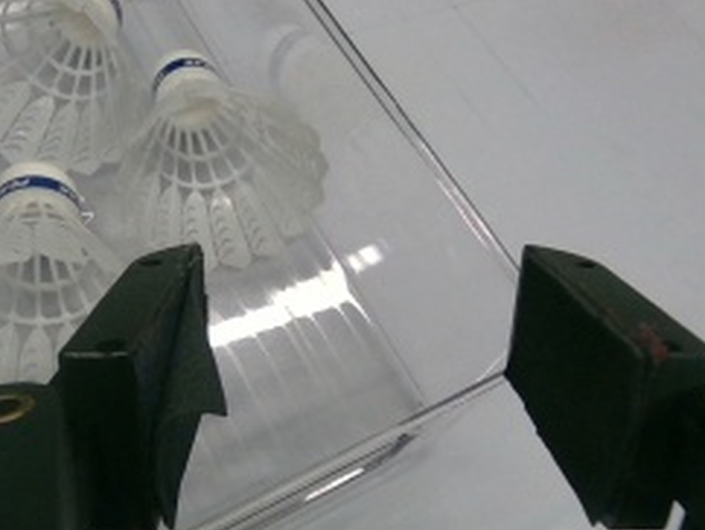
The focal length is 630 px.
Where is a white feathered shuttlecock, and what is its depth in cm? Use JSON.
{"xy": [222, 167], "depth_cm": 22.6}
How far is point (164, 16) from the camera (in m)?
0.267
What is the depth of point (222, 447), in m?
0.194
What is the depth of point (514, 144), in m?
0.272
